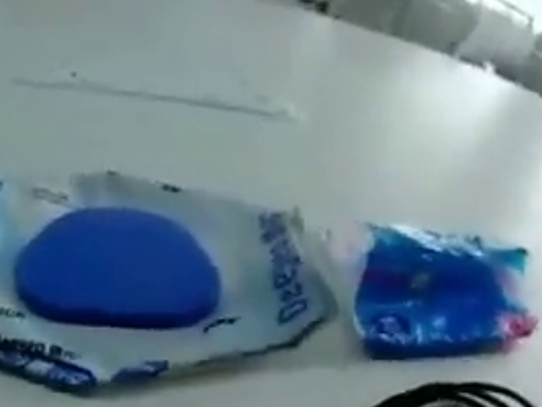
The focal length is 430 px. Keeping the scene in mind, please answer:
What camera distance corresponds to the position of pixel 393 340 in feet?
0.71

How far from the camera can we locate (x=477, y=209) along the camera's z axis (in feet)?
1.24

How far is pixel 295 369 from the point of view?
0.665 feet

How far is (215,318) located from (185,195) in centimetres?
8.7

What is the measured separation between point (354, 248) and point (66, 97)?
290mm

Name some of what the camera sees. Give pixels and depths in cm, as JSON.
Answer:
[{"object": "white table", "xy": [299, 46], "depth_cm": 65.6}]

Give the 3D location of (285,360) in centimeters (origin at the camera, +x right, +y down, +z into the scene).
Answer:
(0.5, 7.7, 20.6)

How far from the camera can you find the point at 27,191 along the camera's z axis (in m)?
0.23

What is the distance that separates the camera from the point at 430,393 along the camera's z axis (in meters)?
0.19

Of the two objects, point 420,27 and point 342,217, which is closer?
point 342,217

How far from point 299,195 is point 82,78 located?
0.26 m

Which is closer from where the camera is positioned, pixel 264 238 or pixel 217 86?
pixel 264 238

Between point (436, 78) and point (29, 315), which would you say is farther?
point (436, 78)

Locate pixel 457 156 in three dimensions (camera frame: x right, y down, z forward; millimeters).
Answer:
(214, -58, 472)

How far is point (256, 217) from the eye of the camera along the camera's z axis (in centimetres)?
27.5

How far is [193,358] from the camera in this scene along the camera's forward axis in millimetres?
184

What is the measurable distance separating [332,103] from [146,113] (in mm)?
223

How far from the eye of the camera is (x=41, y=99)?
1.149ft
